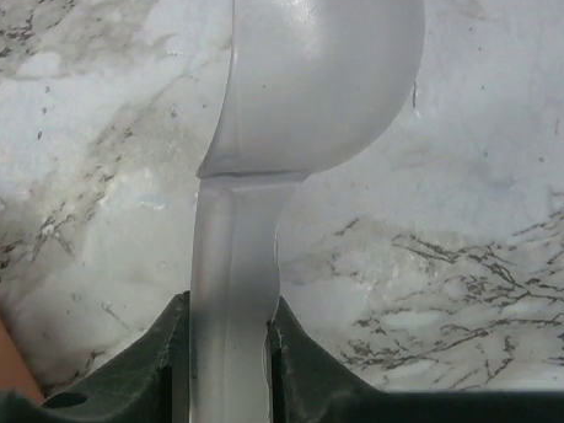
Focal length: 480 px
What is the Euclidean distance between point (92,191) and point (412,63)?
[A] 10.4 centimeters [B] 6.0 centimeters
A
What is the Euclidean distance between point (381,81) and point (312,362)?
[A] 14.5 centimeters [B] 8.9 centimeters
B
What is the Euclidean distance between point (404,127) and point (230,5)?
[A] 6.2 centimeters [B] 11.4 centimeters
A
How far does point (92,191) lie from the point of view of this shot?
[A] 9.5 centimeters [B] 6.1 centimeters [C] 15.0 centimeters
C
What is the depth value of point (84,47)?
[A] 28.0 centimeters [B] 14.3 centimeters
B
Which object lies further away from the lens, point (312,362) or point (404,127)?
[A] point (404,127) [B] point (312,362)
A
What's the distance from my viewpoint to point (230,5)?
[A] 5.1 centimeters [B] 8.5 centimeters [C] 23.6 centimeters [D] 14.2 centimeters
D
